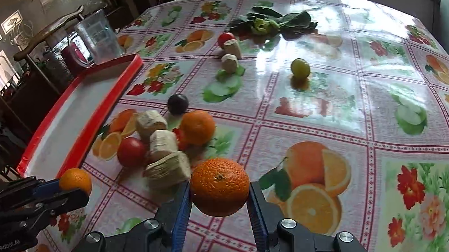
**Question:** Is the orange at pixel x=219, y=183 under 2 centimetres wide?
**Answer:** no

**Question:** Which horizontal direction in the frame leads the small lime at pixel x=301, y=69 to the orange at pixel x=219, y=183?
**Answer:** left

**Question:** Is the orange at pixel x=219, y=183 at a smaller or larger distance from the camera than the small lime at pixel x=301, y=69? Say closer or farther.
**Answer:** closer

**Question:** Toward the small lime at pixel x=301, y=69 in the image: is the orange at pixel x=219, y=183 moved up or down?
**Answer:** up

